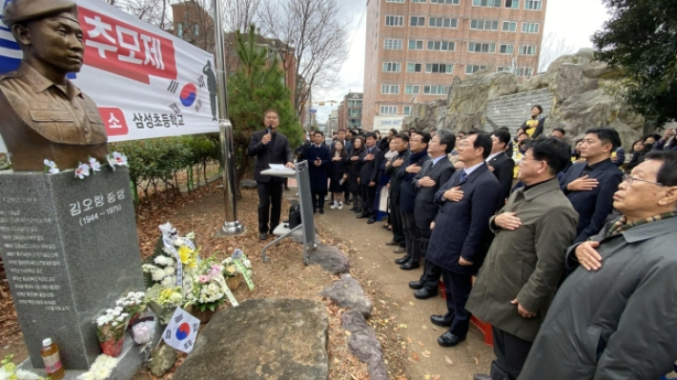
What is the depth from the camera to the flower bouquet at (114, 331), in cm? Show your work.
Edge pixels: (117, 305), (104, 354)
Real size parallel to the image plane: about 34.5 cm
Size in pixels = sqrt((117 - 104)^2 + (354 - 305)^2) = 51 px
Focal length: about 300 px
Distance from the camera = focal length * real size / size in pixels = 300 * 34.5 / 51 = 202.9 cm
